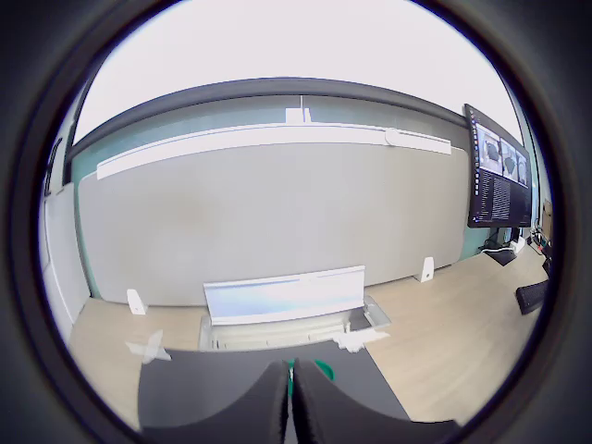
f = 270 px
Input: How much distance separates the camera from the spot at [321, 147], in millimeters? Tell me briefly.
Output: The camera sees the spot at [321, 147] at a depth of 428 mm.
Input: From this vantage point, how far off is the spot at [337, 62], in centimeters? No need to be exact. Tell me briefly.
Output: The camera sees the spot at [337, 62] at a depth of 38 cm.
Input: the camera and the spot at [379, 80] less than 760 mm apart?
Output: Yes
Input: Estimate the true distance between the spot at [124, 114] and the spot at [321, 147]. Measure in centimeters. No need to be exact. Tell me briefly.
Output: Between the spot at [124, 114] and the spot at [321, 147], the distance is 39 cm.
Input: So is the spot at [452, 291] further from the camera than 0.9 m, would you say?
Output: No
